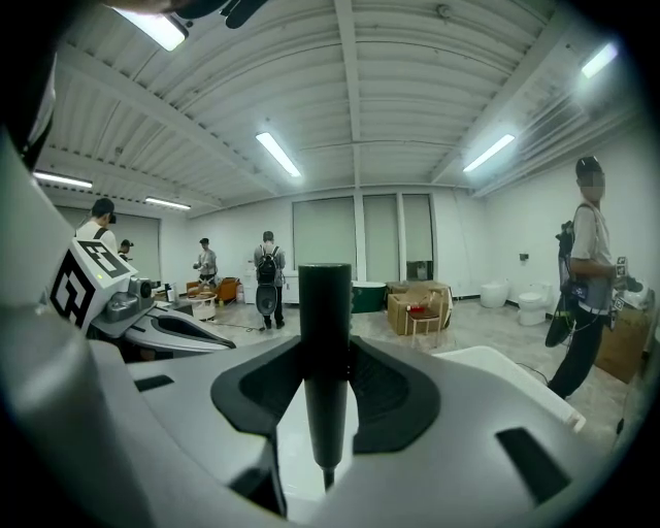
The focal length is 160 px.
Tell me the distance between the camera and the surface at <275, 316>. A rough figure will do. Write numbers in words.
two hundred fifty-five centimetres

distance from camera to the surface at <225, 204>? A rough figure will do. Write numbers in words.
three hundred eighty-five centimetres

Check the photo: how much farther is the surface at <441, 221> than the surface at <290, 126>? A rough figure will do. Write numbers in words.
one hundred forty-nine centimetres

Give an estimate of the distance between the surface at <403, 233> and the surface at <225, 204>. A rough figure will do. Write numbers in words.
four hundred eighty-five centimetres

Is the surface at <223, 185> less than 150 centimetres from the camera?
no

